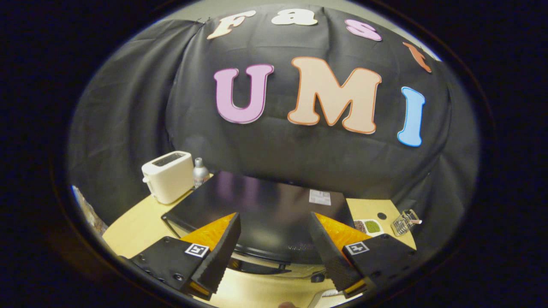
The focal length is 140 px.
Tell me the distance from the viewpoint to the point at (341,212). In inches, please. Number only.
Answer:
9.8
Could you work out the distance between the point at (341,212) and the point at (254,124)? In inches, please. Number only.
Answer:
20.1
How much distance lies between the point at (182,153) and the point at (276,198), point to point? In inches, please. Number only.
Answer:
21.2
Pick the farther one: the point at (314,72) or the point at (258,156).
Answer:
point at (258,156)
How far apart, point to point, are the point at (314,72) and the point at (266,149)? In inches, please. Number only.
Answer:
17.1
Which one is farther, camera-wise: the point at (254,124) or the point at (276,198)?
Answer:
point at (254,124)
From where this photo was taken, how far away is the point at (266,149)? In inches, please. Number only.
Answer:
24.7
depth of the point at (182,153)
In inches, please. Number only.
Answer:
21.8
